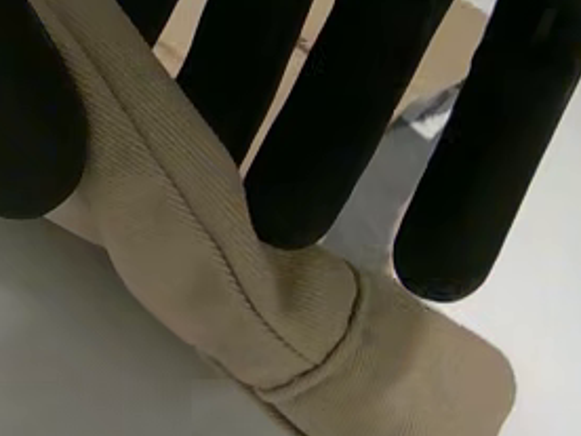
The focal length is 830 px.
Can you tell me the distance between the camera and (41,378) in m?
0.181

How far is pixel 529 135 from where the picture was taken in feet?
0.408

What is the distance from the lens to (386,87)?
133mm

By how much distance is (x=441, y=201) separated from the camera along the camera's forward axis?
12.7cm

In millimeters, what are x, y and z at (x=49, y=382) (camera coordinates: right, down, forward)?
(-55, 37, 182)

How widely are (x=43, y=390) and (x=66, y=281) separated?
33 mm

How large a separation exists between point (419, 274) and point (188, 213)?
0.122ft

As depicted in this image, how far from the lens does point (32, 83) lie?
0.079 m

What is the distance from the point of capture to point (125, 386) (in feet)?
0.637

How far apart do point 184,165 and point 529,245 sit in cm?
28.4

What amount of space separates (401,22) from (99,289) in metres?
0.113

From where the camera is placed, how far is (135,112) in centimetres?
10.7

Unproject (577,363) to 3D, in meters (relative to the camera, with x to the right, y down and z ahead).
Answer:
(0.107, 0.055, 0.325)

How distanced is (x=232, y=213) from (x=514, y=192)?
0.135ft

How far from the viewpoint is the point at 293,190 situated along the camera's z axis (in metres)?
0.131

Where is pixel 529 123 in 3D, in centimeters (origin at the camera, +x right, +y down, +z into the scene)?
(3.3, -1.3, 12.4)

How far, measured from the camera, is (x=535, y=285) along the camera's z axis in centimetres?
34.9
